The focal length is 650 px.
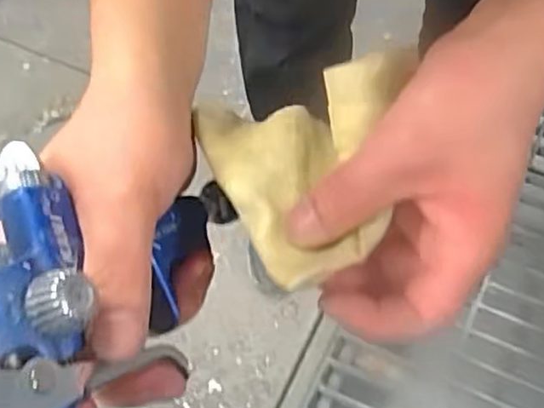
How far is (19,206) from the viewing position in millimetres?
235

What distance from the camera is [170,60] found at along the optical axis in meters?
0.300

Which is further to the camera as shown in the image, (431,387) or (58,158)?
(431,387)

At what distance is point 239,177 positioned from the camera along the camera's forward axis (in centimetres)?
28.5

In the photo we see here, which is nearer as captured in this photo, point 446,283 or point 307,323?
point 446,283

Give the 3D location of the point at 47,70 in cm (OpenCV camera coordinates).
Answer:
(-44.6, -26.7, 133.4)

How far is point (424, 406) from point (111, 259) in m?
0.827

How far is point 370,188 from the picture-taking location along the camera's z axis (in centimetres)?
24.5

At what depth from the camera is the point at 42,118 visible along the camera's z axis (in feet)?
4.293

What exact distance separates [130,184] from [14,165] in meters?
0.041

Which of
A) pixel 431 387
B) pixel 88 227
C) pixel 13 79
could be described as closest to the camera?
pixel 88 227

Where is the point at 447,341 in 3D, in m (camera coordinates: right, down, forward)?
(0.278, 0.219, 1.009)

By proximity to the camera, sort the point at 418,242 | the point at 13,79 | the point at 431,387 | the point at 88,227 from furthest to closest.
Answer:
the point at 13,79
the point at 431,387
the point at 418,242
the point at 88,227

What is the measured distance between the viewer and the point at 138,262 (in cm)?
24.2

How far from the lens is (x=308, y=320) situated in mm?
1013

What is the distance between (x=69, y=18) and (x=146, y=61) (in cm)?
118.5

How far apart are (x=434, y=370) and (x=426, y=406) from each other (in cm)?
5.7

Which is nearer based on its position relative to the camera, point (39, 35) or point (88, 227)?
point (88, 227)

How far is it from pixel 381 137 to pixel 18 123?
1179mm

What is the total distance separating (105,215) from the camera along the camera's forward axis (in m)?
0.243

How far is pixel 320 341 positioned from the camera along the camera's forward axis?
1005 mm

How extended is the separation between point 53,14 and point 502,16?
128.0cm

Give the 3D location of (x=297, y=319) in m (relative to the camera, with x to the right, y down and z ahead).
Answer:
(0.041, 0.180, 1.012)
